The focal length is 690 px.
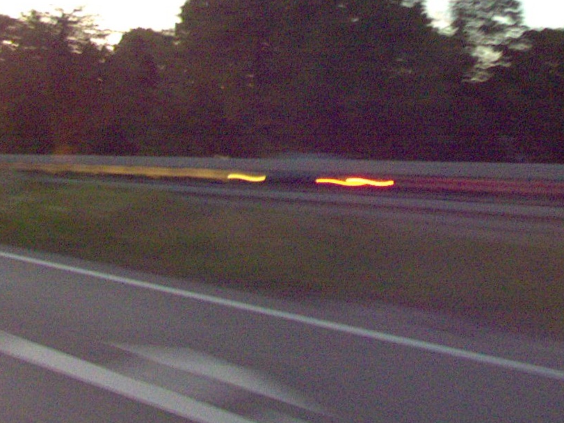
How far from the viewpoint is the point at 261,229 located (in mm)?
9797

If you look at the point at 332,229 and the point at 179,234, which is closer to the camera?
the point at 332,229

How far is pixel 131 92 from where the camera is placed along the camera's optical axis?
35081mm

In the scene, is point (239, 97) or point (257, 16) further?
point (239, 97)

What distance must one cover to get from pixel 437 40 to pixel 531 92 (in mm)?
9402

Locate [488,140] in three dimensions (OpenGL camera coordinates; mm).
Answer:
(9116, 3059, -30434)

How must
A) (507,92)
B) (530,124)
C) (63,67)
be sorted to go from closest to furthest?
(507,92) → (530,124) → (63,67)

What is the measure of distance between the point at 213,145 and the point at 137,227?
771 inches

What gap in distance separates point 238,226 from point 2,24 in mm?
35787

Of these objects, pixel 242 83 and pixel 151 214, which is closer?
pixel 151 214

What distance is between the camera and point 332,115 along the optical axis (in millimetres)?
27124

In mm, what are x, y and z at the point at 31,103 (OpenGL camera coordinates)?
(-15657, 6599, -43022)

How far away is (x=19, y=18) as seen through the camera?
37460 mm

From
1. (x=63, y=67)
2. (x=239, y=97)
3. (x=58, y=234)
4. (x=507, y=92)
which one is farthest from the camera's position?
(x=63, y=67)

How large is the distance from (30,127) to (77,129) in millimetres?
6538

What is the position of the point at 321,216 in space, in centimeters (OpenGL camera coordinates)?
(56, -6, -984)

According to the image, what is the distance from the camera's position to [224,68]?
26.4 meters

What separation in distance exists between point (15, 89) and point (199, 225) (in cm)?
3223

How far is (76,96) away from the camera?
1382 inches

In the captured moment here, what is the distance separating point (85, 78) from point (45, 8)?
15.3ft

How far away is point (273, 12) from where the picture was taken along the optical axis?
23894mm

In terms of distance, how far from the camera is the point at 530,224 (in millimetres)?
8262

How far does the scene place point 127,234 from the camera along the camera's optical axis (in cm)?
1048
